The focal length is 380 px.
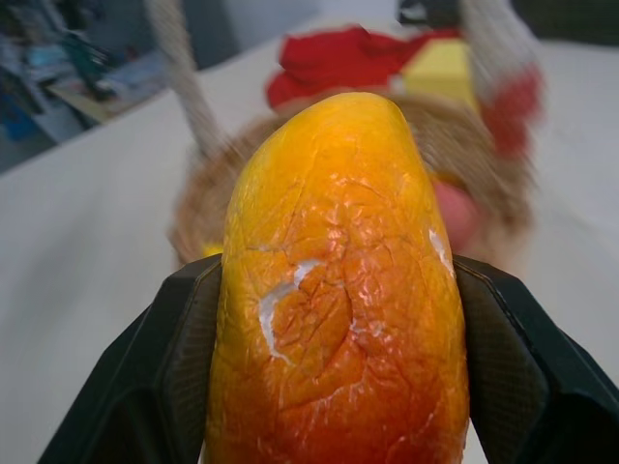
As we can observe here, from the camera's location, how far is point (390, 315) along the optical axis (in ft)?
0.216

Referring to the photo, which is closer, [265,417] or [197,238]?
[265,417]

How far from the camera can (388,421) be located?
0.062 m

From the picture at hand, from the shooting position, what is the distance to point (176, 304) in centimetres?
6.8

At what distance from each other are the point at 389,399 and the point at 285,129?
6.2 centimetres

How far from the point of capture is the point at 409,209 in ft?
0.250

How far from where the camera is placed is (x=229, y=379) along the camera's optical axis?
69 millimetres

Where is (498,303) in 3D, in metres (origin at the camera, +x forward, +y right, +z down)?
(0.067, 0.034, 0.013)

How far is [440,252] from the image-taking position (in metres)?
0.076

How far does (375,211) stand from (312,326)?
25mm

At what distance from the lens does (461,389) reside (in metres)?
0.069

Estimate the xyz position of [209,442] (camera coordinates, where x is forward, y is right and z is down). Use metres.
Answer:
(0.069, -0.017, 0.039)

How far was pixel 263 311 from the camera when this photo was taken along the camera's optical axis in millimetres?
69

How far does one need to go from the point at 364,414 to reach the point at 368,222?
33 mm

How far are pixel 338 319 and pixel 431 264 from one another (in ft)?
0.072

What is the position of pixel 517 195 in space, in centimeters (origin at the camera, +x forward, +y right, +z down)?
(17.7, 10.0, -1.6)

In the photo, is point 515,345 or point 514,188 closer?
point 515,345

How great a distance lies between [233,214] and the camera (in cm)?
8.6

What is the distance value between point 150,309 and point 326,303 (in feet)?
0.101

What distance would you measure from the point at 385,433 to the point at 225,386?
0.029 meters

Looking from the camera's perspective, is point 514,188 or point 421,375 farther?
point 514,188
